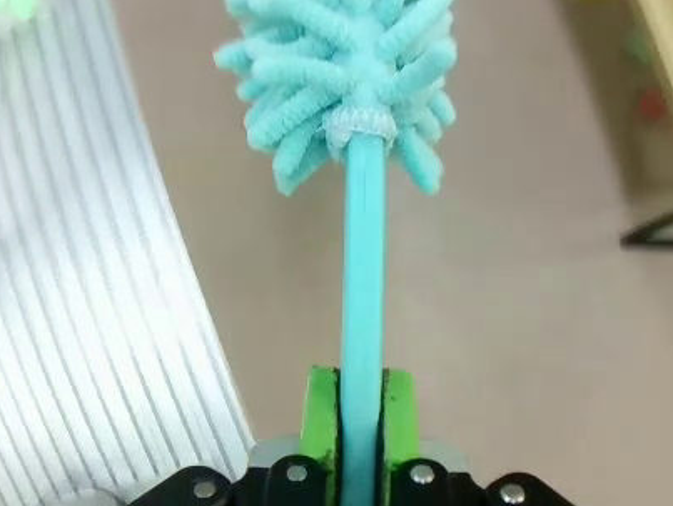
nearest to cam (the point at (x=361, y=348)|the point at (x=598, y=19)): The point at (x=361, y=348).
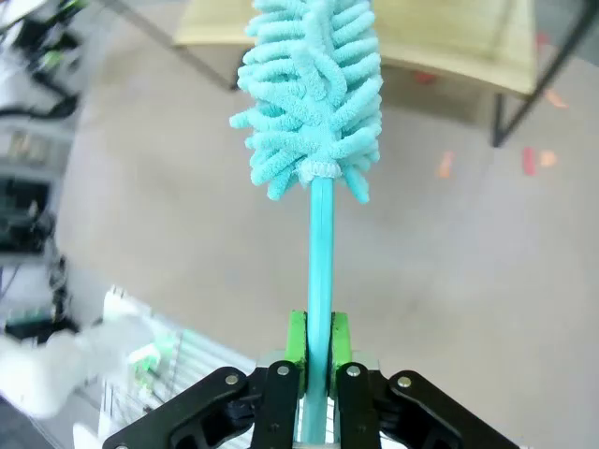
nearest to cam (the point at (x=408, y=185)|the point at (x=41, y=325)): The point at (x=408, y=185).
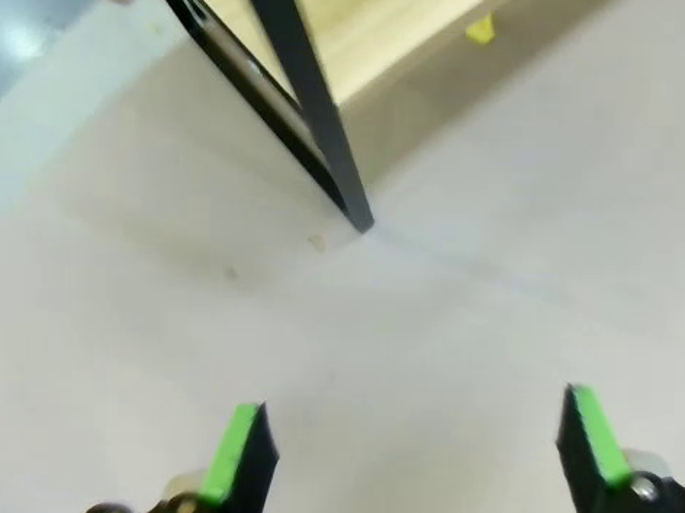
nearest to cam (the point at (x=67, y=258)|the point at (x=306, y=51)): The point at (x=306, y=51).
